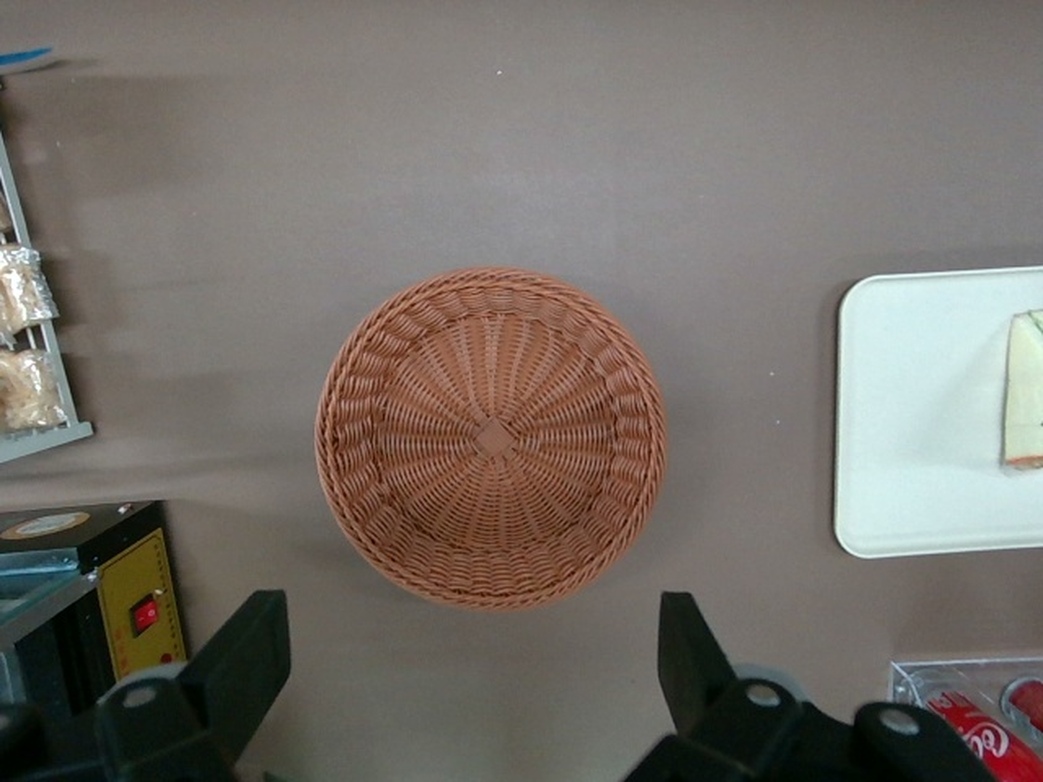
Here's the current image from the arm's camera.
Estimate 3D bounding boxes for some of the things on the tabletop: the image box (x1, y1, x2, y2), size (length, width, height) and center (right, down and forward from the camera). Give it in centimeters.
1. brown wicker basket: [316, 269, 665, 609], [28.1, 28.0, 5.5], [-2.6, 4.1, 55.2] cm

